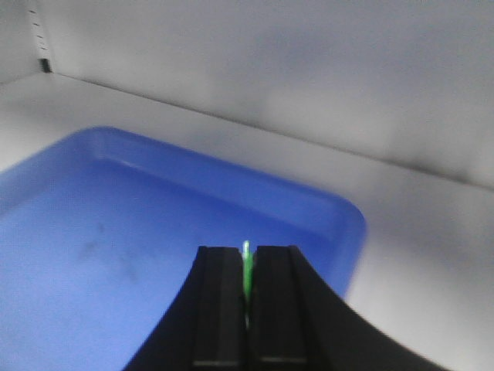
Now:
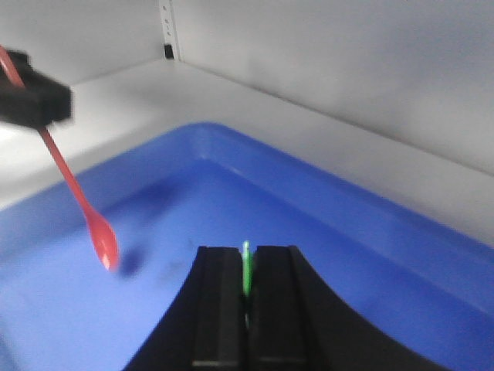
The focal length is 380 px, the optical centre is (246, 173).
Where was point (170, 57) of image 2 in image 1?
[48, 71]
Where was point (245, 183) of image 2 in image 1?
[141, 174]
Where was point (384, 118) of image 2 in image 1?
[247, 111]
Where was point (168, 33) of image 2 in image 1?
[43, 48]
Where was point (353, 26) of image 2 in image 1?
[213, 39]
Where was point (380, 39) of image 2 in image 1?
[234, 49]
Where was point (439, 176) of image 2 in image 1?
[289, 150]
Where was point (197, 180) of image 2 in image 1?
[97, 177]
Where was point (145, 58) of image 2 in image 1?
[21, 73]
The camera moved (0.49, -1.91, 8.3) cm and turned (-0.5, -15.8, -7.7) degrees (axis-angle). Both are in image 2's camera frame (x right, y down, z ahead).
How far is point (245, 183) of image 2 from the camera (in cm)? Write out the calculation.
Same point in image 1: (141, 174)
Lens distortion: small
With the camera's turn undone = (141, 174) rotated by (0.5, 15.8, 7.7) degrees = (249, 164)
Disparity in y = 164 - 183 = -19 px
Pixels from centre = 164 - 173 = -9 px
Depth = (focal length × move down - pixels from centre × move ahead) / disparity = (380 × (-1.91) - (-9) × 8.3) / (-19) = (-725.8 - (-74.7)) / (-19) = -651.1 / (-19) = 34.3 cm
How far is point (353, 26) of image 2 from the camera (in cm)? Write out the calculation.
Same point in image 1: (213, 39)
Lens distortion: small
With the camera's turn undone = (213, 39) rotated by (0.5, 15.8, 7.7) degrees = (338, 36)
Disparity in x = 338 - 353 = -15 px
Pixels from centre = 338 - 246 = 92 px
Depth = (focal length × move right - pixels from centre × move ahead) / disparity = (380 × 0.49 - 92 × 8.3) / (-15) = (186.2 - 763.6) / (-15) = -577.4 / (-15) = 38.5 cm
